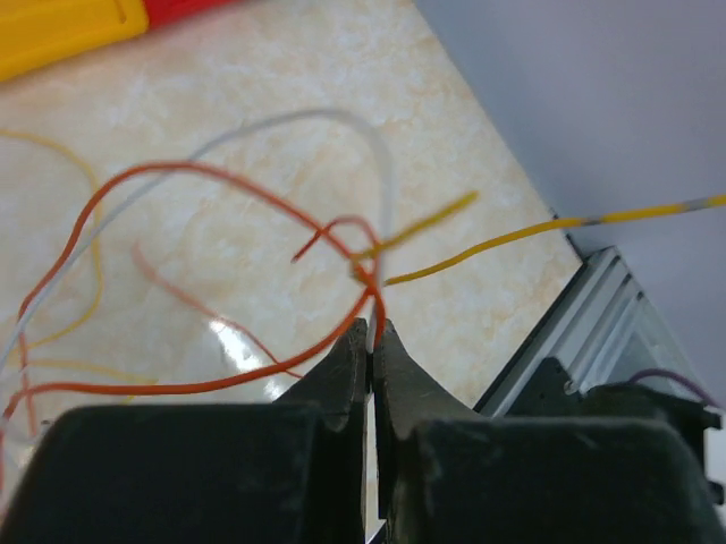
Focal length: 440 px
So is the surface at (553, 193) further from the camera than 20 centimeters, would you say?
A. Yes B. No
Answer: A.
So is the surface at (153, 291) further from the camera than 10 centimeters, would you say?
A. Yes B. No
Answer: A.
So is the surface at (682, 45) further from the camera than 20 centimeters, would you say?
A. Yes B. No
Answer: A.
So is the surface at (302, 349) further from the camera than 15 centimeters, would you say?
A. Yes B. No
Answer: A.
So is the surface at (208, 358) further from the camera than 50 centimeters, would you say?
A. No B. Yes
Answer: A.
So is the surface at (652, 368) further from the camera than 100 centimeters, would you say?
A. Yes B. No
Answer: B.
